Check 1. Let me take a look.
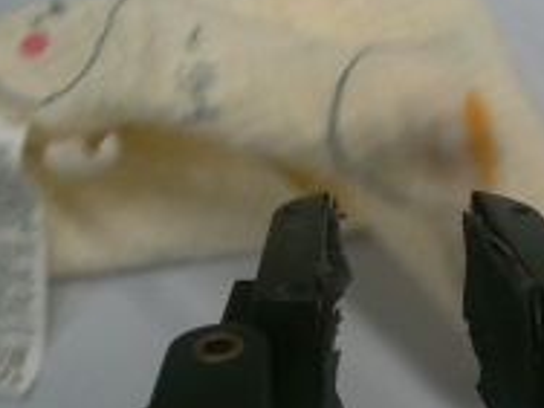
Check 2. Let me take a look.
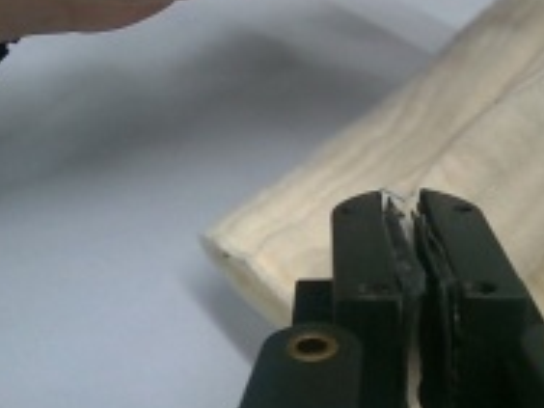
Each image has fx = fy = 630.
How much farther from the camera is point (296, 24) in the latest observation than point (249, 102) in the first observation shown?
7.1 cm.
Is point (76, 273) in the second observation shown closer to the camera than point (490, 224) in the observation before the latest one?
No.
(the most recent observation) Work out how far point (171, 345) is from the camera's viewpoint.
~16.5 cm.
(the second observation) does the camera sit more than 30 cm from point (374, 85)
No.
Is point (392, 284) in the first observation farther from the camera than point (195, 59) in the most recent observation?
No.
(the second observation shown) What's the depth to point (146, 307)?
~17.3 cm.
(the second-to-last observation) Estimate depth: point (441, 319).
~18.0 cm.
